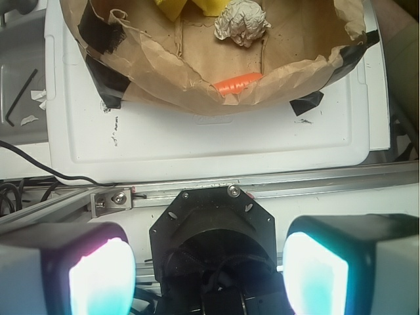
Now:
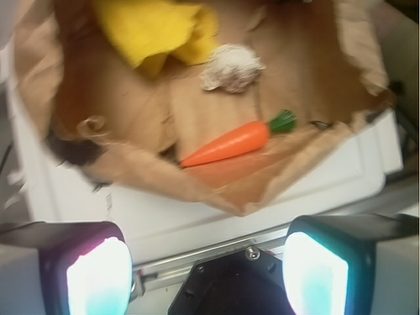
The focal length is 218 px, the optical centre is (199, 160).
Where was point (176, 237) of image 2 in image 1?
[169, 165]
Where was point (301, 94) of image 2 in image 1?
[303, 59]
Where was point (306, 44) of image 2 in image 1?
[313, 13]
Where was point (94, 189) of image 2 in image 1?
[107, 108]
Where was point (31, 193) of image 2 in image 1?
[50, 103]
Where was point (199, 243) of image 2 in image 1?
[188, 174]
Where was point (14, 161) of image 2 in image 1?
[41, 75]
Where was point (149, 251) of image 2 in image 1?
[143, 173]
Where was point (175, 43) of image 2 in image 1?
out of view
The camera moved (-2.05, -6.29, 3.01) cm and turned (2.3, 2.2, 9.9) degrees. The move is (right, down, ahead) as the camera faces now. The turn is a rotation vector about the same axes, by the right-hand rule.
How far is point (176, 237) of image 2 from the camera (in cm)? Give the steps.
Same point in image 1: (169, 165)
Lens distortion: small
Corrected for the turn = (169, 165) rotated by (-2.3, -2.2, -9.9) degrees = (162, 180)
Parallax in y = 180 - 237 = -57 px
Pixels from centre = 180 - 160 = 20 px
Depth = (focal length * move down - pixels from centre * move ahead) / parallax = (218 * (-6.29) - 20 * 3.01) / (-57) = (-1371.22 - 60.2) / (-57) = -1431.42 / (-57) = 25.1 cm
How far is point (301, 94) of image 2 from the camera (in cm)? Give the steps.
Same point in image 1: (303, 59)
Lens distortion: too large to triangulate
Depth: about 25.2 cm
